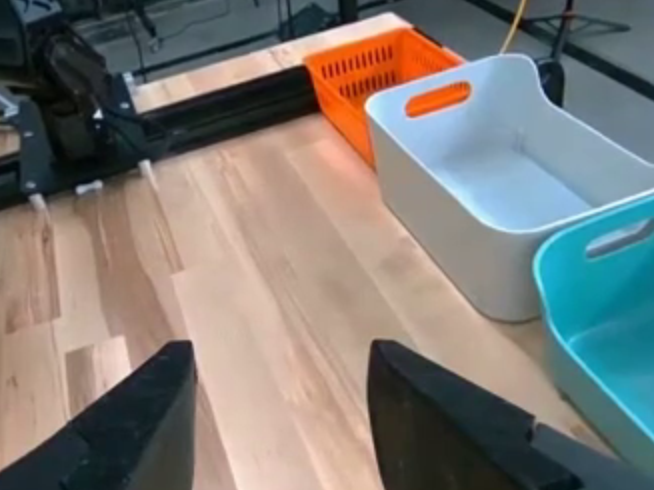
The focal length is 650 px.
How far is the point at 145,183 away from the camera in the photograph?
59.7 cm

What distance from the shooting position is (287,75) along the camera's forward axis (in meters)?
0.694

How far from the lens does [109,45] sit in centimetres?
315.2

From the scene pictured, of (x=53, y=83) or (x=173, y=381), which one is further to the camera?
(x=53, y=83)

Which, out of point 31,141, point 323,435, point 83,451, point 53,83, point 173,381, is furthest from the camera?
point 31,141

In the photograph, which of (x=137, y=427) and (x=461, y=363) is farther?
(x=461, y=363)

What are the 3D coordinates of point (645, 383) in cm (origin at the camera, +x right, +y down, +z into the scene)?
(17.4, 7.7, 38.5)

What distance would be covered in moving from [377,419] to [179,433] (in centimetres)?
3.5

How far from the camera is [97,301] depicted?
476mm

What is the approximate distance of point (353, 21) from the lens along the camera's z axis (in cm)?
271.9

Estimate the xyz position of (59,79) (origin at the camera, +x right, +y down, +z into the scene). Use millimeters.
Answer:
(-233, -145, 537)

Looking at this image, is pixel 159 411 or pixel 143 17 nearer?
pixel 159 411

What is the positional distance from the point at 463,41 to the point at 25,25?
8.057 feet

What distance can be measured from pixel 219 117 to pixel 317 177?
5.66 inches

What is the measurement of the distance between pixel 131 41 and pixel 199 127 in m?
2.814

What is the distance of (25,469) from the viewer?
59 millimetres

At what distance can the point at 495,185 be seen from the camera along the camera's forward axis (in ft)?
1.764

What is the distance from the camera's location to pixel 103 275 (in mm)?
499

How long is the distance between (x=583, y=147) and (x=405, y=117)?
0.128m

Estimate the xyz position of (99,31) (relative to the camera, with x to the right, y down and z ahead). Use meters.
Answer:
(-1.213, -1.143, 3.319)

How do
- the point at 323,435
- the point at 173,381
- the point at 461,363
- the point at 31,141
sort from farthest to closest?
1. the point at 31,141
2. the point at 461,363
3. the point at 323,435
4. the point at 173,381

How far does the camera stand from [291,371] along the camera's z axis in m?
0.410

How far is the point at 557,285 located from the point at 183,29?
124.18 inches
